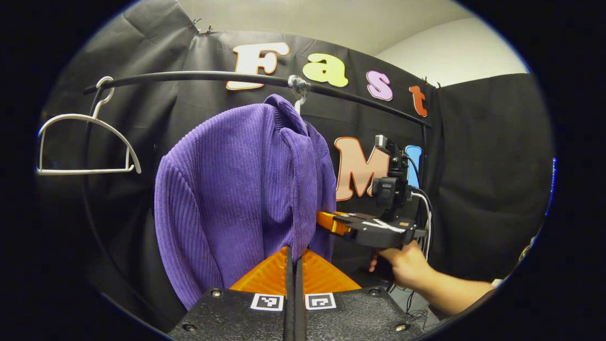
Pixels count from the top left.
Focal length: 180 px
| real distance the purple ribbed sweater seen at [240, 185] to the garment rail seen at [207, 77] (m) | 0.198 |
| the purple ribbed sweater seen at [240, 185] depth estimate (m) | 0.142 |
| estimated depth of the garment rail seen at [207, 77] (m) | 0.194 |
